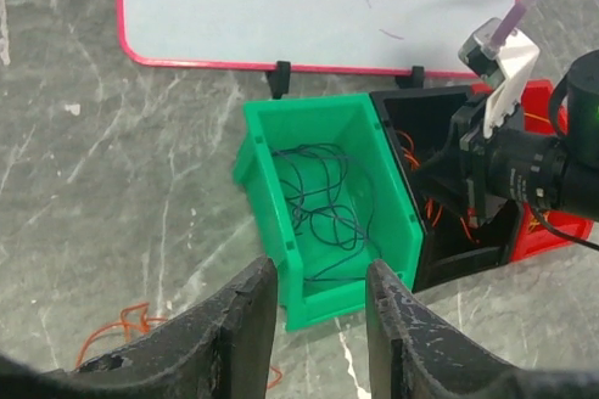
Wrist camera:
**How far must I push the gripper forward so the fingertips line up with the green bin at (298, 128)?
(A) 0.267 m
(B) 0.190 m
(C) 0.135 m**
A

**Please report the left/right offset of the green bin from the gripper.
(A) 0.035 m right
(B) 0.035 m left**
B

